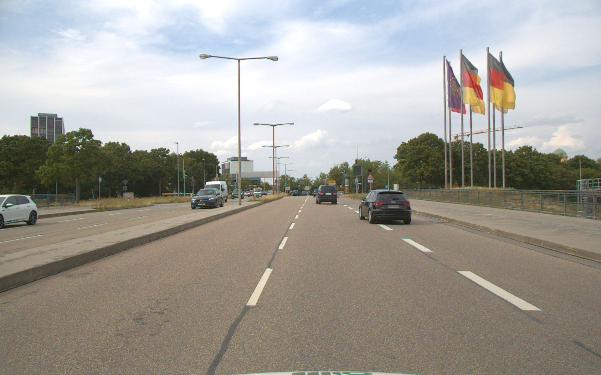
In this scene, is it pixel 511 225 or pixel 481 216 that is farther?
pixel 481 216

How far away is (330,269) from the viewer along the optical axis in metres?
9.37

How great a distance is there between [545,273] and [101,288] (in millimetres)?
7463

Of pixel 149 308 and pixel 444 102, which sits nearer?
pixel 149 308

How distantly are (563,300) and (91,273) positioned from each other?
285 inches

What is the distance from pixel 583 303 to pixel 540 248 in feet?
21.7

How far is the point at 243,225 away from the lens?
19.4 metres

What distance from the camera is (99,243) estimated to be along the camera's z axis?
11087 millimetres

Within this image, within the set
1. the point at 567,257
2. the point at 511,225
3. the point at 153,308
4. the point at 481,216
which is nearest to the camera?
the point at 153,308

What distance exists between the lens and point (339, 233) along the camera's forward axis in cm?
1649

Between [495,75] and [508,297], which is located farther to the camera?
[495,75]

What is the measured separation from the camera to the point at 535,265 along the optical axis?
9.88 meters

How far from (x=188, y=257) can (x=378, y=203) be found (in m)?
11.4

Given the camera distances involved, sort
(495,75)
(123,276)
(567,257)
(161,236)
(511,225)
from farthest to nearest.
1. (495,75)
2. (511,225)
3. (161,236)
4. (567,257)
5. (123,276)

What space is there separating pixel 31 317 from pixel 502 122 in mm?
73828

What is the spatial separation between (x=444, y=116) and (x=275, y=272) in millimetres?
69066

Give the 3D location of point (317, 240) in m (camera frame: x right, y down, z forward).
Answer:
(0.35, 1.54, 14.63)

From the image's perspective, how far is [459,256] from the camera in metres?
11.2

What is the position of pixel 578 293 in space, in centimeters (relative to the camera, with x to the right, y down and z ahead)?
(396, 151, 733)

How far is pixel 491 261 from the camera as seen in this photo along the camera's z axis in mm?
10562

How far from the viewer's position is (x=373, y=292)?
7220mm

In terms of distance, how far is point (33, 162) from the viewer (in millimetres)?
74370

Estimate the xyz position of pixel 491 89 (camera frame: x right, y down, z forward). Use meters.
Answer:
(25.89, -12.63, 70.31)
